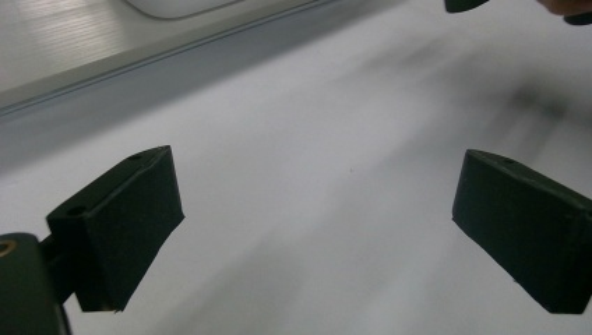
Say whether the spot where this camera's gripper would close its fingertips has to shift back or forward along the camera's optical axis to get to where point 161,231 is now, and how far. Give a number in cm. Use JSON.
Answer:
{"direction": "back", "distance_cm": 2.8}

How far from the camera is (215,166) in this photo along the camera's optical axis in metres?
0.17

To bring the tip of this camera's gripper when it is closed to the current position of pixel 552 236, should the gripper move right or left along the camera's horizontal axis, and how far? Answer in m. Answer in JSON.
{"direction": "right", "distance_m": 0.047}

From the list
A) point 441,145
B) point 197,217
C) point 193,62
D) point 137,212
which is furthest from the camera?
point 193,62

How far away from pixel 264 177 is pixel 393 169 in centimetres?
7.7

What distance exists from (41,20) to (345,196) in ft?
0.78

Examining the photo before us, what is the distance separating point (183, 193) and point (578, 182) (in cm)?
24.5

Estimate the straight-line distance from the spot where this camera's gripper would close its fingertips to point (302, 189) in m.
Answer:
0.06

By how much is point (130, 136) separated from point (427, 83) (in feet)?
0.72

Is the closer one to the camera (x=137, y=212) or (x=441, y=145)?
(x=137, y=212)

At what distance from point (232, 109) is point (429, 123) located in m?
0.14

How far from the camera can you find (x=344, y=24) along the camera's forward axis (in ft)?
0.93

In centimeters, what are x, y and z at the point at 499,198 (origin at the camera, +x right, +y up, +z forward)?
(5.4, -0.8, 8.0)

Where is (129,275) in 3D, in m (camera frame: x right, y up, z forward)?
(-0.039, -0.025, 0.070)

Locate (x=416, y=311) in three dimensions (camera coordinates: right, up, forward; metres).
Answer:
(0.053, -0.064, 0.133)

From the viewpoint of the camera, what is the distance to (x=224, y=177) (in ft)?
0.54

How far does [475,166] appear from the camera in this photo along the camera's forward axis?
8.7 centimetres

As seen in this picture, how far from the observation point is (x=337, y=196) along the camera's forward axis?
0.545ft

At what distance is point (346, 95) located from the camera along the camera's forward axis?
0.22 m

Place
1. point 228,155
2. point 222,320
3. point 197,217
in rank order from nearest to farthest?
1. point 222,320
2. point 197,217
3. point 228,155

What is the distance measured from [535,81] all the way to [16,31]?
0.40 meters

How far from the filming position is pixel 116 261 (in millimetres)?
66

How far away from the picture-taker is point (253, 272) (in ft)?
0.45

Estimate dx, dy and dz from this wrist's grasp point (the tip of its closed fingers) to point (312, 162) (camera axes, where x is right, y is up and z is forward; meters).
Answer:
(-0.001, 0.005, 0.067)

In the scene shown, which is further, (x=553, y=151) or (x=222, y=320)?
(x=553, y=151)

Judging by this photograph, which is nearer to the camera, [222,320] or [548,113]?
[222,320]

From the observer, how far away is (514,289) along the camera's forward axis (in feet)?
0.48
